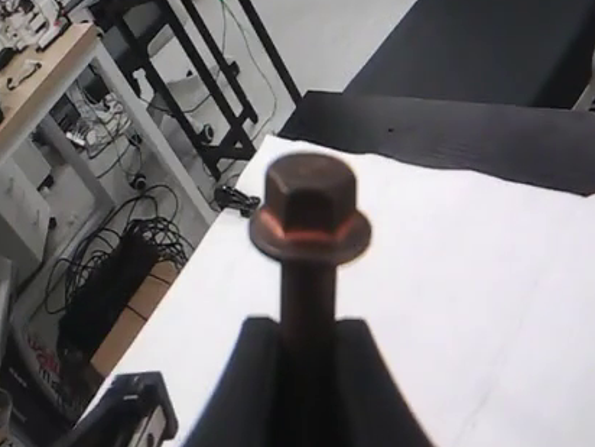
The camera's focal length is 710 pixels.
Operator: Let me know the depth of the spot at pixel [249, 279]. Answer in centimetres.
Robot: Maybe 57.3 cm.
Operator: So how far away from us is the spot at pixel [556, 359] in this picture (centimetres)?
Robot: I'd estimate 38.0 cm.
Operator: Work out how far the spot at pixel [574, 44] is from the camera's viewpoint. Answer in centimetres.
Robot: The camera is 97.4 cm from the spot at pixel [574, 44].
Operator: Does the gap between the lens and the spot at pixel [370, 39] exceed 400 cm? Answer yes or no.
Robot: No
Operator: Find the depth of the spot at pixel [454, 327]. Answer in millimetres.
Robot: It's about 430 mm away.
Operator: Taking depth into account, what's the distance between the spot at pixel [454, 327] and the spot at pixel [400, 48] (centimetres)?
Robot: My estimate is 85.7 cm.
